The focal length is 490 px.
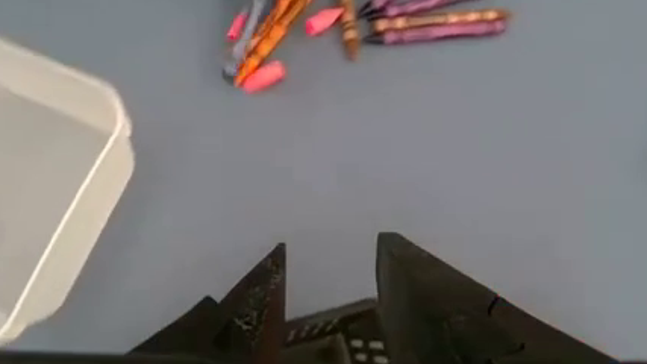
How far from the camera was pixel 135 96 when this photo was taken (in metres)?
0.285

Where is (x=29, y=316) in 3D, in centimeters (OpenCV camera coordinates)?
(-13.1, 6.0, 20.7)

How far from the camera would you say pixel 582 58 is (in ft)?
1.095

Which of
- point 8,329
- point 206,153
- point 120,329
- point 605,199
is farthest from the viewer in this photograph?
point 605,199

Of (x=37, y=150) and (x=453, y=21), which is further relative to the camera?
(x=453, y=21)

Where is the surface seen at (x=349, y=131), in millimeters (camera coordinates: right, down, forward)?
(15, -31, 299)

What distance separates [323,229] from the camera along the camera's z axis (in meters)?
0.283

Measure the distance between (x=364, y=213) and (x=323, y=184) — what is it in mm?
29

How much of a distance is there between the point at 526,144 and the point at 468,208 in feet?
0.186

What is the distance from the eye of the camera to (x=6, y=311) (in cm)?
24.5

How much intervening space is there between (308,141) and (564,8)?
0.199 meters

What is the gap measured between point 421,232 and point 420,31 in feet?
0.413

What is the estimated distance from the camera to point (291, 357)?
0.260 metres

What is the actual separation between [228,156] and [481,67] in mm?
170

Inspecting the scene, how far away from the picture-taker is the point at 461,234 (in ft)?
0.967

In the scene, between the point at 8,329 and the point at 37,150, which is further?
the point at 37,150

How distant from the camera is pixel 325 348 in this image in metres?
0.264

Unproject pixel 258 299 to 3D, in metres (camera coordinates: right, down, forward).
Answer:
(-0.010, 0.017, 0.072)

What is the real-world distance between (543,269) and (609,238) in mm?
47

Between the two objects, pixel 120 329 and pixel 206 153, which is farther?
pixel 206 153

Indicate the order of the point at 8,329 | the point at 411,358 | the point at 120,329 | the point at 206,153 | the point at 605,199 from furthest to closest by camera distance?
the point at 605,199 > the point at 206,153 > the point at 120,329 > the point at 8,329 > the point at 411,358

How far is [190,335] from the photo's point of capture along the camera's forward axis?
6.1cm

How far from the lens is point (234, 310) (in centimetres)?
6.9
